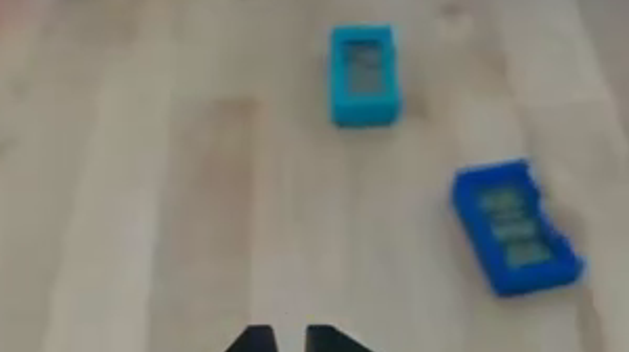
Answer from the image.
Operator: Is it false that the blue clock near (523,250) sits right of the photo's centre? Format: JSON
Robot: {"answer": "no"}
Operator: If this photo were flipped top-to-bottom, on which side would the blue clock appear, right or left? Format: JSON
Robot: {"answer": "right"}
